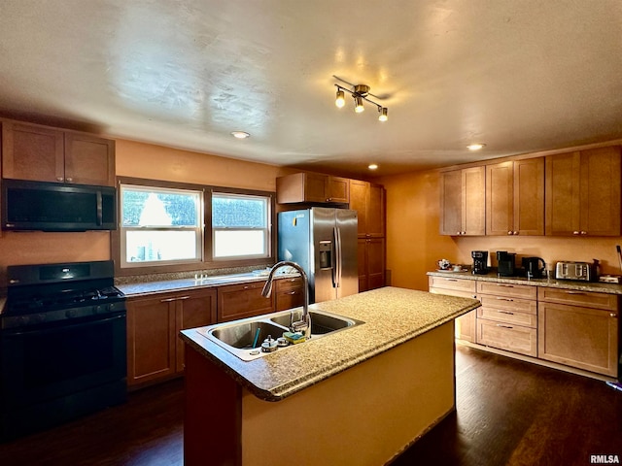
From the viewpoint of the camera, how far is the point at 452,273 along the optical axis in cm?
407

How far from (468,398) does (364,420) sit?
58.1 inches

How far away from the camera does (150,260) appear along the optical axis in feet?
11.2

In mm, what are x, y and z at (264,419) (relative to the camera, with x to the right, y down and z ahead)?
(-196, 795, 1315)

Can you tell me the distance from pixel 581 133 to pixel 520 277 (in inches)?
64.2

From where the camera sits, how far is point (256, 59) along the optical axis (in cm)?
171

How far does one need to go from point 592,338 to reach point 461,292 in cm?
125

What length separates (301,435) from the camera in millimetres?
1425

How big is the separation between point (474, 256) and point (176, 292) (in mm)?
3604

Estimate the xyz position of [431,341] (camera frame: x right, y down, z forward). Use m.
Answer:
(0.87, 0.78, 2.24)

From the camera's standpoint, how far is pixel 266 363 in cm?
130

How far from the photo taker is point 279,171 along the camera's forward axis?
4539 mm

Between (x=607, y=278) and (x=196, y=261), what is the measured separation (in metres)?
4.48

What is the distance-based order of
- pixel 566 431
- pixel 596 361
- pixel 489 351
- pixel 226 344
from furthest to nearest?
pixel 489 351, pixel 596 361, pixel 566 431, pixel 226 344

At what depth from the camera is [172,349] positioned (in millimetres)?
2965

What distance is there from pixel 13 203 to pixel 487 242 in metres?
5.10

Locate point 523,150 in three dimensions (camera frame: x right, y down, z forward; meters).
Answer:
(2.47, -0.95, 3.60)

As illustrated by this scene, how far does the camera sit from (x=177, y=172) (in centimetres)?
357

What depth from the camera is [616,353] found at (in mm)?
2887

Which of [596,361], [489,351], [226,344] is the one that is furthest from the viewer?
[489,351]

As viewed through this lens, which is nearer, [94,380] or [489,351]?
[94,380]

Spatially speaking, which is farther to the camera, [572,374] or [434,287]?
[434,287]
